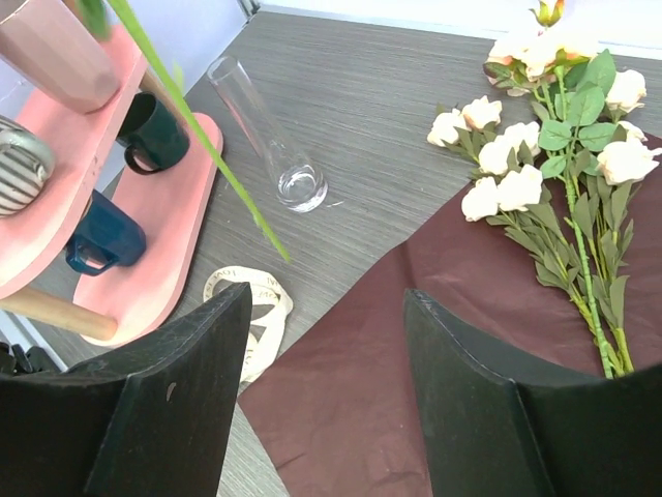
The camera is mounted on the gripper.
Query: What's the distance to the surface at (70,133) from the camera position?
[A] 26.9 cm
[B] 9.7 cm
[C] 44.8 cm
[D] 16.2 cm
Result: C
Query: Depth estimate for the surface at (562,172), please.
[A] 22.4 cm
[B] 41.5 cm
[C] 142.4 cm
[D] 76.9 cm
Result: B
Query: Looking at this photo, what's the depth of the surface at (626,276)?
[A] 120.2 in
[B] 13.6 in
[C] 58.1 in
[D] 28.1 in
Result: B
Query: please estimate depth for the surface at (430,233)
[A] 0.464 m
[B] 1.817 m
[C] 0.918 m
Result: A
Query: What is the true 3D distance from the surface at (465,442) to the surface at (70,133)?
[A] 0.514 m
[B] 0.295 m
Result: A
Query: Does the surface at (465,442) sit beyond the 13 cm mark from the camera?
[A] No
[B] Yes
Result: A
